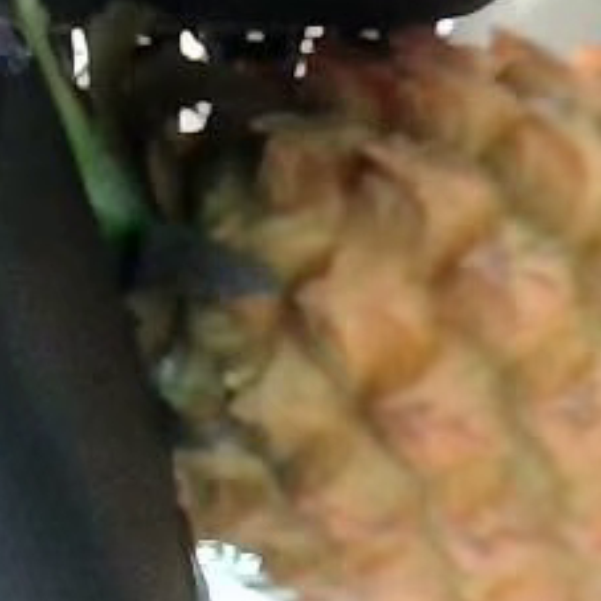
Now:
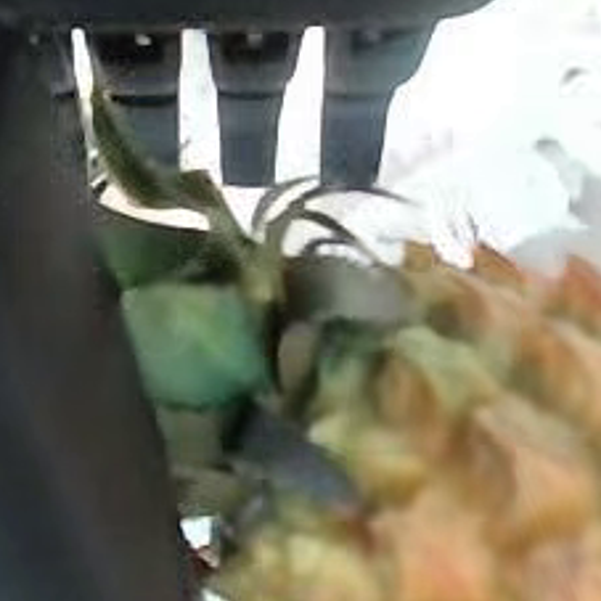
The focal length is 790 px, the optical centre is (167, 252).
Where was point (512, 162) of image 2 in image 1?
hidden
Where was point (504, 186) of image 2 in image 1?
hidden
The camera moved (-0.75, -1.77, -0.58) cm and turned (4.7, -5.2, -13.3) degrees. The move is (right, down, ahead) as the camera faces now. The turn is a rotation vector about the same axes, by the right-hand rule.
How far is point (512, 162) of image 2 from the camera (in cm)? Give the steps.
In image 1: hidden, so can't triangulate
Estimated depth ≈ 47.4 cm
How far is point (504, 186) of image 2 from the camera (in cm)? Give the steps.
In image 1: hidden, so can't triangulate
Estimated depth ≈ 48.5 cm
